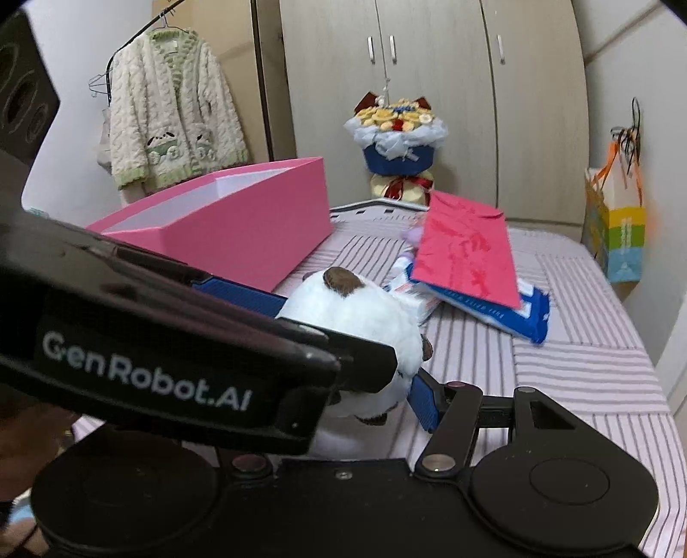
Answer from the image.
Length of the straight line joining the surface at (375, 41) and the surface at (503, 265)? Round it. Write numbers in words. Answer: one hundred centimetres
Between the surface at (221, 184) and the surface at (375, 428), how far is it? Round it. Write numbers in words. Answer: forty-seven centimetres
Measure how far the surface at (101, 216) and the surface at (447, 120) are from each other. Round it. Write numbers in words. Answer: one hundred sixty-one centimetres
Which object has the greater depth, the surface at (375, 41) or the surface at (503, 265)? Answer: the surface at (375, 41)
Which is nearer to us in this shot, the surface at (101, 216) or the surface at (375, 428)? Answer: the surface at (375, 428)
